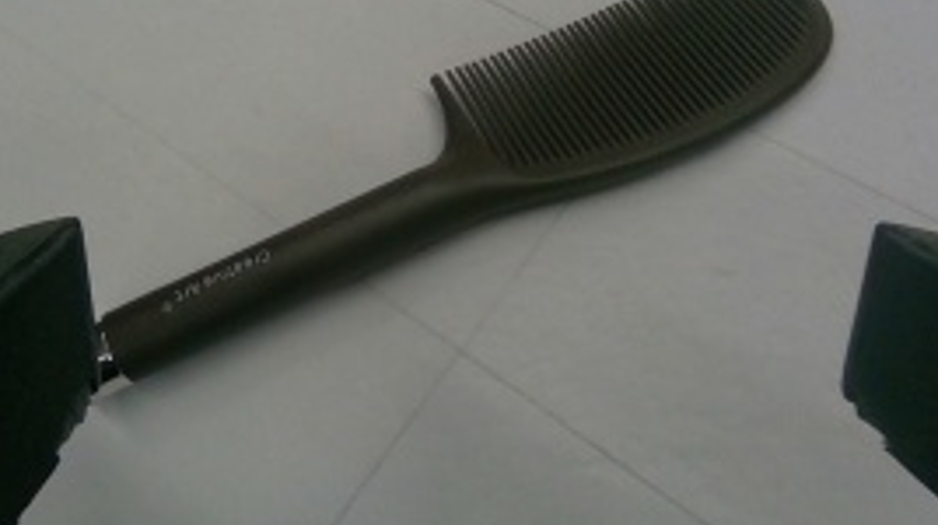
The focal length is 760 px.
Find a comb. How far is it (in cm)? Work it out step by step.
Pixel: (498, 162)
Opposite edges: (134, 298), (818, 0)
Apparent size = √((818 - 134)² + (298 - 0)²) = 746 px
Real size ≈ 20.5 cm
Distance = focal length × real size / apparent size = 760 × 20.5 / 746 = 20.9 cm
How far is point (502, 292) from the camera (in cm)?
19.3
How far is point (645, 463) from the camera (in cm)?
17.2
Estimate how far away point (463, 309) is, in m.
0.19
